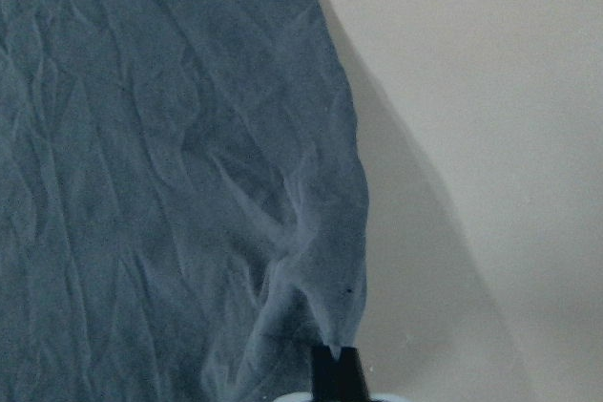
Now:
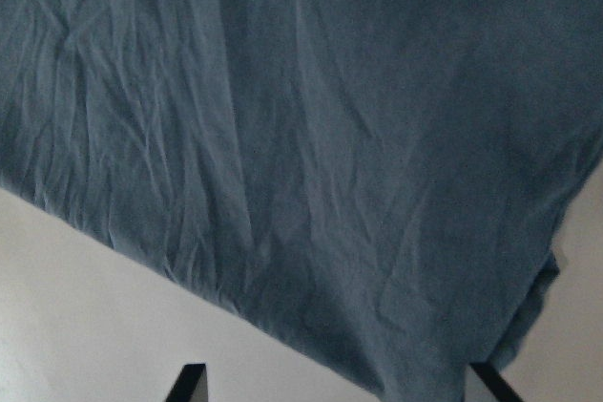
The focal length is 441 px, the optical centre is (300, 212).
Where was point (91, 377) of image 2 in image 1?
out of view
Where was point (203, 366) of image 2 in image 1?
on the gripper
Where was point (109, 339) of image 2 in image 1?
out of view
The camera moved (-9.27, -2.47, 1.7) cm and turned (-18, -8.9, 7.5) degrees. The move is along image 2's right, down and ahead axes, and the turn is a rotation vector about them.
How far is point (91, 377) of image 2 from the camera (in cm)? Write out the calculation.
Same point in image 1: out of view, so can't triangulate
Depth ≈ 37.9 cm
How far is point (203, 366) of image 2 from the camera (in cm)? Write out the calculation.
Same point in image 1: it moves with the camera, so can't triangulate
Depth ≈ 13.7 cm
